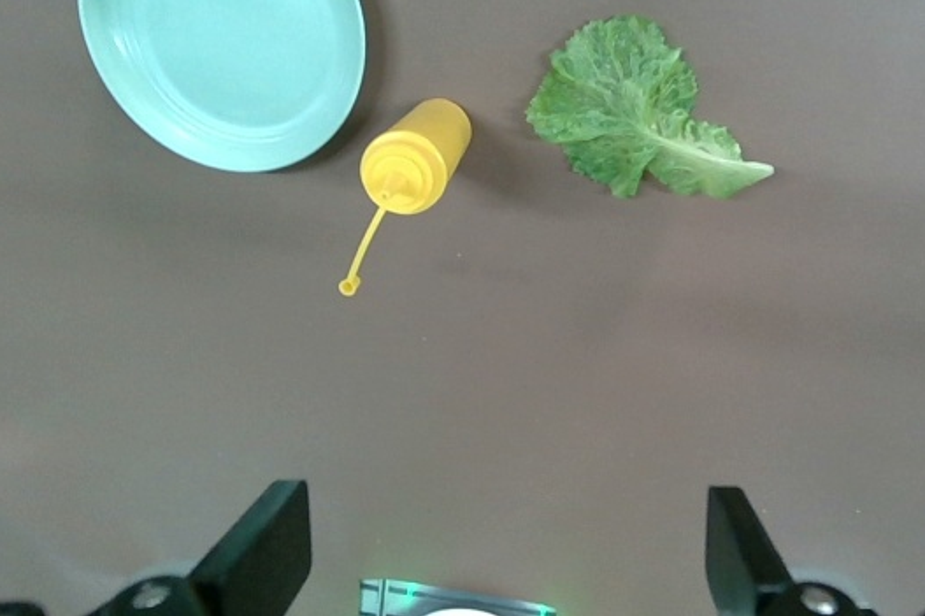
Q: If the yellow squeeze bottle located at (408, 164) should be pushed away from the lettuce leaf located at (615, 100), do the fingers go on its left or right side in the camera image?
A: right
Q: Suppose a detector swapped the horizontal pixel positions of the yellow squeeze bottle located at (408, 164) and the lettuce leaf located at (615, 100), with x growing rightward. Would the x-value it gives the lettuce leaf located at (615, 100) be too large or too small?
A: too small
